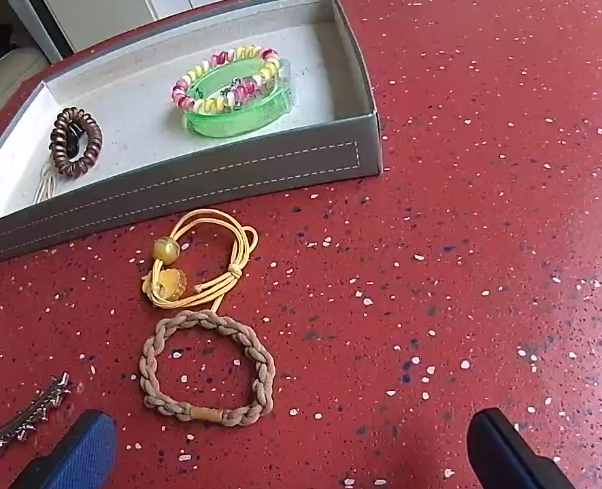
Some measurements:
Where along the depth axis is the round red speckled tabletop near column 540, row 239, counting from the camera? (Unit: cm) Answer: 16.3 centimetres, roughly.
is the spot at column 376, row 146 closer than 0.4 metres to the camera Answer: Yes.
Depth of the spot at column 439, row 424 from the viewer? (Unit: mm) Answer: Around 128 millimetres.
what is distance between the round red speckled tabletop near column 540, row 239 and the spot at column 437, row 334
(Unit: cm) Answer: Looks like 6.7 centimetres.
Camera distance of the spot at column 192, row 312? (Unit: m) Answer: The camera is 0.170 metres from the spot at column 192, row 312.
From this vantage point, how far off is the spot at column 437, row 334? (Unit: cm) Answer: Somewhere near 14.9 centimetres.
